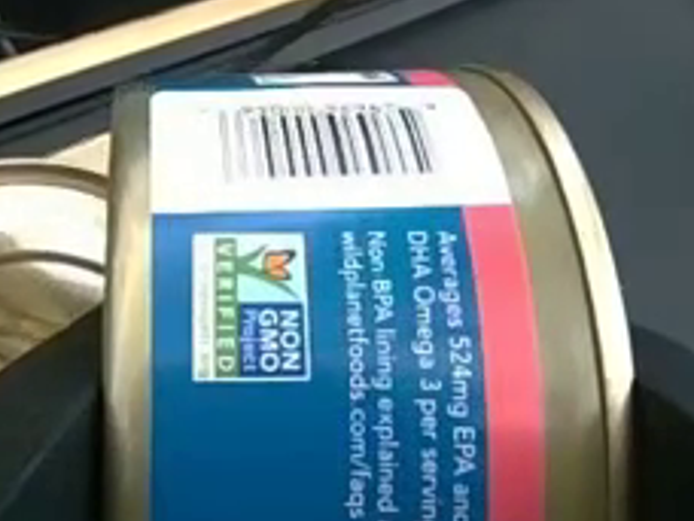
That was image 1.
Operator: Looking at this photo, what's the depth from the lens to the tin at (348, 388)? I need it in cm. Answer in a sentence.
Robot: The depth of the tin at (348, 388) is 8.1 centimeters.
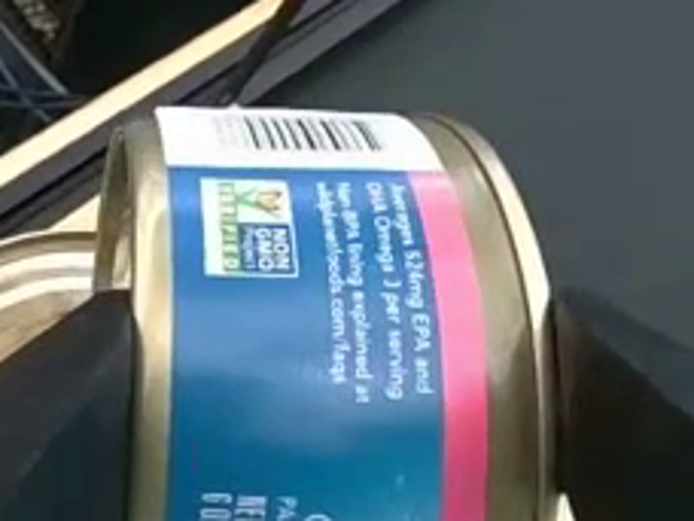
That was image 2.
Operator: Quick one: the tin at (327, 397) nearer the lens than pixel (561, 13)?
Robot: Yep.
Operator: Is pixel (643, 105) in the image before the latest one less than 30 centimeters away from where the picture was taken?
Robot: Nope.
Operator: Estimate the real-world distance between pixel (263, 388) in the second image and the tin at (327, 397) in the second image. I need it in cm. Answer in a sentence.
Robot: distance from pixel (263, 388) in the second image to the tin at (327, 397) in the second image is roughly 0.6 centimeters
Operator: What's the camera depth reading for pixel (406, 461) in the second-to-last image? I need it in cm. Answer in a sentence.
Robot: The camera is separated from pixel (406, 461) in the second-to-last image by 8.1 centimeters.
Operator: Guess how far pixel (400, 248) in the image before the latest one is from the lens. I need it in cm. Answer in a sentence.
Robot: Measured from the camera, pixel (400, 248) in the image before the latest one is 8.7 centimeters away.
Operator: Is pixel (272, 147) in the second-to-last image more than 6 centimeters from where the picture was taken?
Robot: Yep.
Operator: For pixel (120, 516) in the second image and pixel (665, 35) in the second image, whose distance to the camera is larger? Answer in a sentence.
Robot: Given pixel (120, 516) in the second image and pixel (665, 35) in the second image, the farther one from the lens is pixel (665, 35) in the second image.
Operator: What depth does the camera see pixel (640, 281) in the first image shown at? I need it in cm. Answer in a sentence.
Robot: The distance between the lens and pixel (640, 281) in the first image shown is 42.0 centimeters.
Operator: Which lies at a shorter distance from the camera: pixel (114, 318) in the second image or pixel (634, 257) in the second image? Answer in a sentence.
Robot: Looking at pixel (114, 318) in the second image and pixel (634, 257) in the second image, the camera sits closer to pixel (114, 318) in the second image.
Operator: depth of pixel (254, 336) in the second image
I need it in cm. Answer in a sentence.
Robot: Pixel (254, 336) in the second image appears at a camera distance of 9.5 centimeters.
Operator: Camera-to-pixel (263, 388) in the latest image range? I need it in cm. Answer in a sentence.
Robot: The scene depth at pixel (263, 388) in the latest image is 9.4 centimeters.
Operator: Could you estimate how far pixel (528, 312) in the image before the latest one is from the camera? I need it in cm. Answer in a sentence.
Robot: Pixel (528, 312) in the image before the latest one has a depth from the camera of 8.7 centimeters.
